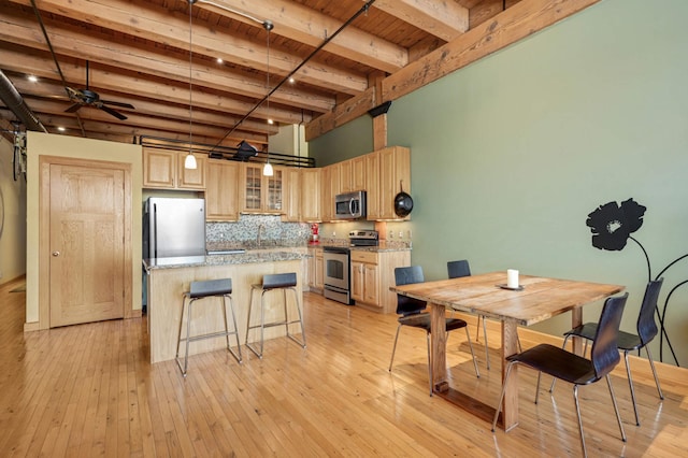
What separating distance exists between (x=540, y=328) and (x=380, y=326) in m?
1.81

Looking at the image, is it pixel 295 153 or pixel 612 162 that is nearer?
pixel 612 162

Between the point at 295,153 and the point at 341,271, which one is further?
the point at 295,153

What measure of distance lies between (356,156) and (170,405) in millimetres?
4926

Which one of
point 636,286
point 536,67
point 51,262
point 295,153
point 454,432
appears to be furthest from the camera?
point 295,153

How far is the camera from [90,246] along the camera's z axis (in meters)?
4.49

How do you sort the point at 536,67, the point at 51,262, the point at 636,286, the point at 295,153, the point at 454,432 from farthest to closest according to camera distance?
the point at 295,153 > the point at 51,262 > the point at 536,67 > the point at 636,286 > the point at 454,432

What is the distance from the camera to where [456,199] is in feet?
14.6

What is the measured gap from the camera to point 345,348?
11.4 ft

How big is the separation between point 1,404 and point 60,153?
3.21m

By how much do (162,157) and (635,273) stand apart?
20.2 ft

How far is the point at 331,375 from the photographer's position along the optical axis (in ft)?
9.30

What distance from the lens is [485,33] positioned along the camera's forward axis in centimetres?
396

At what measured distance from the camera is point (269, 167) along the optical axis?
4.16 m

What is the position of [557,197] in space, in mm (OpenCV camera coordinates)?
(2198, -327, 3387)

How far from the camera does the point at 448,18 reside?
4055 millimetres

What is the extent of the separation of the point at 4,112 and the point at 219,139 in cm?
406

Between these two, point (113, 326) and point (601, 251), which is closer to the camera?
point (601, 251)

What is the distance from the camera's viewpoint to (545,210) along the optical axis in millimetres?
3490

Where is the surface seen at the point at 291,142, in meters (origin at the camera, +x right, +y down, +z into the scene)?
(-1.21, -2.01, 7.62)

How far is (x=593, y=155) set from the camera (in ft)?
10.3

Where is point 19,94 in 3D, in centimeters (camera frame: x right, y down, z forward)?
(-515, -214, 523)

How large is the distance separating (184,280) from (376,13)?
3.93 metres
